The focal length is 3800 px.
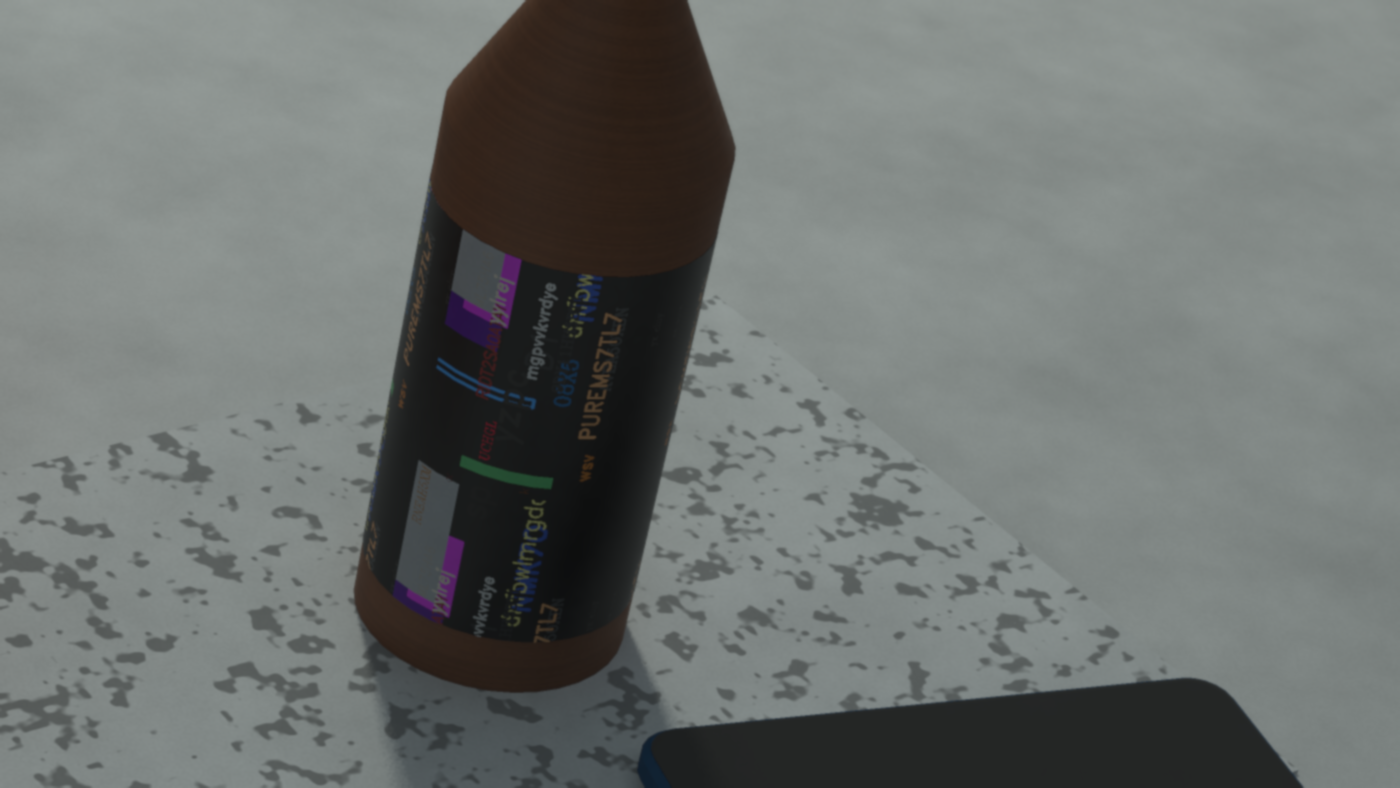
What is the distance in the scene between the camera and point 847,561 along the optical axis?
0.969 meters

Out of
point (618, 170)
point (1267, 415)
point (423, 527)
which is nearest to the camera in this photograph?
point (618, 170)

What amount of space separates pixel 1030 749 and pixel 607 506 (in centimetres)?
11.9

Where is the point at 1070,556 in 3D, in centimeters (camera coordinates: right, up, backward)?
(9.7, -4.3, -99.4)

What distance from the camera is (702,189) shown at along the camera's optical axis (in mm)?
835

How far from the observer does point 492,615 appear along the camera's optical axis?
0.881 metres

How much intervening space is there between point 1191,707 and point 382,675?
0.199m

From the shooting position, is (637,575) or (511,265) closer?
(511,265)

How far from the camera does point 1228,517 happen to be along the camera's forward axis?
1.025 m

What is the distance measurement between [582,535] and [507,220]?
0.084m

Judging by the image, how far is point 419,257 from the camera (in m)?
0.859

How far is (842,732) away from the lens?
893 mm

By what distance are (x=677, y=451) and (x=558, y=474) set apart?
0.138 meters

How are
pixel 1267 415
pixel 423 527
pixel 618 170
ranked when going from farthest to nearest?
pixel 1267 415, pixel 423 527, pixel 618 170

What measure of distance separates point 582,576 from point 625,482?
0.026 m

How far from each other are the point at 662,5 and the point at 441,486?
0.126 metres

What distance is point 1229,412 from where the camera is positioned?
1.073 m

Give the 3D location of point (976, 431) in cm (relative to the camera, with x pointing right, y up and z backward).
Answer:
(7.5, -1.0, -103.7)

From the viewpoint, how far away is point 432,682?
0.891m

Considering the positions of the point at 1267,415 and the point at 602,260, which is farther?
the point at 1267,415

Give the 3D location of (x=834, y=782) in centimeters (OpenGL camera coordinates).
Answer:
(3.1, -9.0, -87.6)

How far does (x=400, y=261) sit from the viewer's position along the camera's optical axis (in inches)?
41.41
